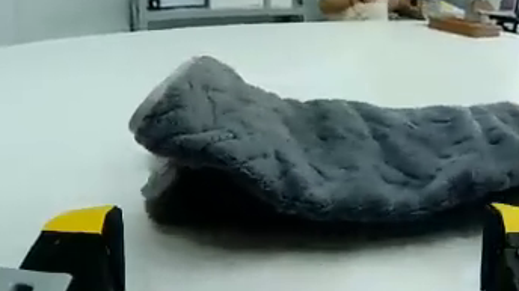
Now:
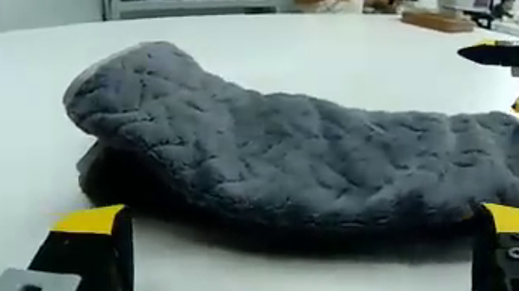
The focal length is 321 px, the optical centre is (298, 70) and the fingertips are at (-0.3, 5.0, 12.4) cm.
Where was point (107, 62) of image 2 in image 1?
[174, 81]
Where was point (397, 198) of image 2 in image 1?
[450, 182]
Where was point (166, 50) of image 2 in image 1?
[215, 65]
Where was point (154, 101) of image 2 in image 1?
[225, 118]
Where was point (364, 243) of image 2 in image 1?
[416, 230]
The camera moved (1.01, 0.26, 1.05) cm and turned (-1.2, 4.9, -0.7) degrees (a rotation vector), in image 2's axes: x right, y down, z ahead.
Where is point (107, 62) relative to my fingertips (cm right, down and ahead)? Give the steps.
Match in image 1: (174, 81)
Lens distortion: too large to triangulate
Estimated depth ≈ 16.1 cm
Right of the camera ≈ -11.0 cm
Down from the camera ≈ -0.5 cm
From the fingertips = (right, down, depth) - fingertips = (-11.0, -0.5, 16.1) - (-0.3, 5.0, 12.4) = (-10.7, -5.5, 3.7) cm
Between the fingers? no
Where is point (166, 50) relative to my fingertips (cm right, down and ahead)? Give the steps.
Match in image 1: (215, 65)
Lens distortion: too large to triangulate
Estimated depth ≈ 20.7 cm
Right of the camera ≈ -9.1 cm
Down from the camera ≈ -1.4 cm
From the fingertips = (right, down, depth) - fingertips = (-9.1, -1.4, 20.7) - (-0.3, 5.0, 12.4) = (-8.8, -6.4, 8.3) cm
Between the fingers? no
